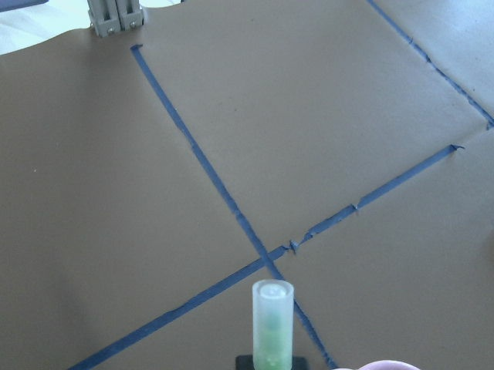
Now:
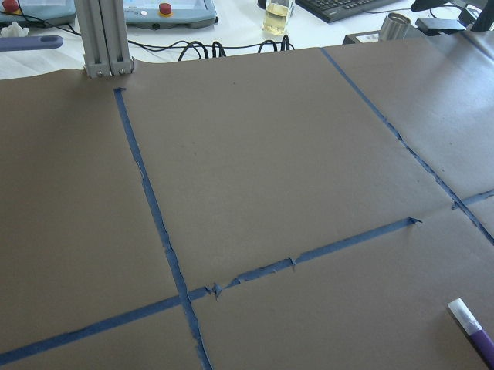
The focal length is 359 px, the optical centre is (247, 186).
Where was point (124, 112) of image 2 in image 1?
[148, 73]
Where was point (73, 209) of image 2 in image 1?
[135, 190]
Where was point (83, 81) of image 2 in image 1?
[94, 42]
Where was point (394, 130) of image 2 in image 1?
[422, 52]
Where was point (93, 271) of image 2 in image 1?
[176, 249]
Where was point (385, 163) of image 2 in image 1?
[419, 90]
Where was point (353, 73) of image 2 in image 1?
out of view
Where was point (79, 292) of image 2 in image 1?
[170, 271]
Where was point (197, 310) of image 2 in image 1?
[280, 268]
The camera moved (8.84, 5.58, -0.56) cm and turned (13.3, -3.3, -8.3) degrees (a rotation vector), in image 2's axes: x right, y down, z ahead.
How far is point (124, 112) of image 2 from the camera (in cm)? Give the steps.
Match in image 1: (148, 73)
Lens distortion: small
Without the rotation = (148, 73) rotated by (-13.3, 3.3, 8.3) degrees = (184, 150)
Shift in x = 184 - 124 = 60 px
Pixels from centre = 184 - 247 = -63 px
Depth = (focal length * move right - pixels from centre * move ahead) / shift = (359 * 8.84 - (-63) * (-0.56)) / 60 = (3173.56 - 35.28) / 60 = 3138.28 / 60 = 52.3 cm
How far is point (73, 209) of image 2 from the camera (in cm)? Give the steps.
Match in image 1: (135, 190)
Lens distortion: small
Without the rotation = (135, 190) rotated by (-13.3, 3.3, 8.3) degrees = (149, 259)
Shift in x = 149 - 73 = 76 px
Pixels from centre = 149 - 247 = -98 px
Depth = (focal length * move right - pixels from centre * move ahead) / shift = (359 * 8.84 - (-98) * (-0.56)) / 76 = (3173.56 - 54.88) / 76 = 3118.68 / 76 = 41.0 cm
